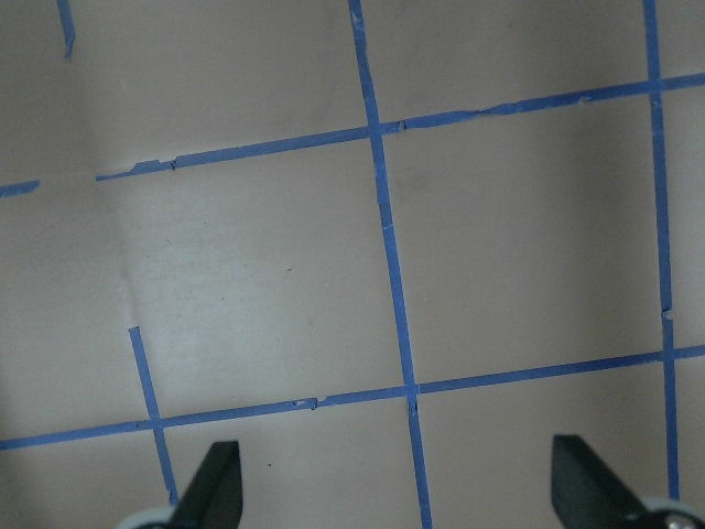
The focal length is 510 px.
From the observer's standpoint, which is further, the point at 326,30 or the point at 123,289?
the point at 123,289

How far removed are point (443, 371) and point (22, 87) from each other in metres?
0.450

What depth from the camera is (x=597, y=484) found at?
0.117 meters

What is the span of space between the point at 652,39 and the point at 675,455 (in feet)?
1.250

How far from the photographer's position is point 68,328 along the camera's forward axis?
479 millimetres

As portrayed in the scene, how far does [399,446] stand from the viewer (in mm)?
494

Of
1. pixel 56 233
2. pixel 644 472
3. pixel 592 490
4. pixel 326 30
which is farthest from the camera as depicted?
pixel 644 472

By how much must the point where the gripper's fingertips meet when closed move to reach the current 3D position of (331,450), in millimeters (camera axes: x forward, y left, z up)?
(336, 35, -122)

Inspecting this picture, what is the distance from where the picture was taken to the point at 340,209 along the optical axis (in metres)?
0.453

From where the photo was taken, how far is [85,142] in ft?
1.468

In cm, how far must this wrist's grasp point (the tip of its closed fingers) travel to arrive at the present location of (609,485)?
6.4

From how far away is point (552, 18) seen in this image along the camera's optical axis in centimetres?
41.9

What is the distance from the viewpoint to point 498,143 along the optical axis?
43.9 cm

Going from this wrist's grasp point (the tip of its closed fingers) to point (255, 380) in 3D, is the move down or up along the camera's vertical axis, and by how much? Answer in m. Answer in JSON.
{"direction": "down", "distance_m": 0.052}

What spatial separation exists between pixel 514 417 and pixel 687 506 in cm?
19.9

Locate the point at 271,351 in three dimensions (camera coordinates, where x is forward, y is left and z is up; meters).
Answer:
(0.479, 0.078, -0.081)

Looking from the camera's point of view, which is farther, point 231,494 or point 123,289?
point 123,289

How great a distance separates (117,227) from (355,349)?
0.242 m

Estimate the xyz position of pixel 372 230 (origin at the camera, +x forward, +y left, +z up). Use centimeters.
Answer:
(45.5, -1.6, 3.0)

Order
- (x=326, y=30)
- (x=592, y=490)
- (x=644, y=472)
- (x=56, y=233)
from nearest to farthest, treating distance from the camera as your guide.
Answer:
1. (x=592, y=490)
2. (x=326, y=30)
3. (x=56, y=233)
4. (x=644, y=472)

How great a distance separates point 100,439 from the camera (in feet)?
1.639

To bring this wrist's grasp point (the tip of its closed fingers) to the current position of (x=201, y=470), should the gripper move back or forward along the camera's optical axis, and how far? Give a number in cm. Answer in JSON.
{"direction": "back", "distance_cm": 3.2}

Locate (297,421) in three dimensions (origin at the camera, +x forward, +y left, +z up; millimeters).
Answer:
(491, 54, -150)

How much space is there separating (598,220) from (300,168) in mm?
265

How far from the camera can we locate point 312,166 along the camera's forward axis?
1.464 feet

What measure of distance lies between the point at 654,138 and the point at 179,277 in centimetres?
43.3

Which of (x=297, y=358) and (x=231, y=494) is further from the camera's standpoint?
(x=297, y=358)
